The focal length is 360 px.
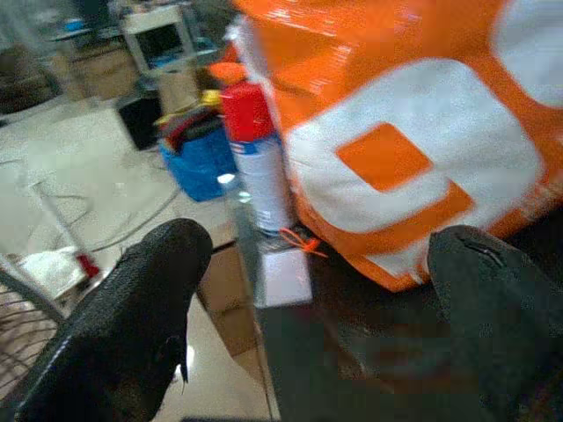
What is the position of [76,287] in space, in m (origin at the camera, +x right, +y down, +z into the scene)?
(-0.712, 0.245, 1.209)

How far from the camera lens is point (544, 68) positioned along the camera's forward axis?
0.258 metres

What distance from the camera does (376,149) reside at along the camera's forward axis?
0.897 feet

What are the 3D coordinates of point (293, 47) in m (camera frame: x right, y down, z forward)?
(0.007, -0.124, 0.259)

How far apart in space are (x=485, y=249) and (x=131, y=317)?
0.244 ft

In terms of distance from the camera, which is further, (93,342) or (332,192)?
(332,192)

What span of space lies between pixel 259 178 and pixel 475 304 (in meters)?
0.342

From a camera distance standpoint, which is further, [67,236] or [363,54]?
[67,236]

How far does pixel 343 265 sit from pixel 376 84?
21.2 cm

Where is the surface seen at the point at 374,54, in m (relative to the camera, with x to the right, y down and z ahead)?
(0.061, -0.109, 0.239)

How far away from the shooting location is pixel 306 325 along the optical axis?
1.167ft

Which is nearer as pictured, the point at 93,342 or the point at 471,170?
the point at 93,342

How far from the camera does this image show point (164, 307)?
0.074 meters

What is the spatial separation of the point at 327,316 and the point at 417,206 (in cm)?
14.3

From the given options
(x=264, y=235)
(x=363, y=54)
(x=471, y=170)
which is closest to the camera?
(x=363, y=54)

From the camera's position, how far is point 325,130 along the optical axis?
0.275m

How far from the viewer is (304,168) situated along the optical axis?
312 mm

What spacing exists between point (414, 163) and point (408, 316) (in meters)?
0.152

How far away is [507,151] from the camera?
11.36 inches

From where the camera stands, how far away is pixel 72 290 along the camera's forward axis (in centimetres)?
120.6

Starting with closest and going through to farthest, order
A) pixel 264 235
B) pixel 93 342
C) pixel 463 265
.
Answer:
pixel 93 342 < pixel 463 265 < pixel 264 235

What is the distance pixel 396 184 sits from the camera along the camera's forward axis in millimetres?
287

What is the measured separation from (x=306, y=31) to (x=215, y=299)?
2.376 feet
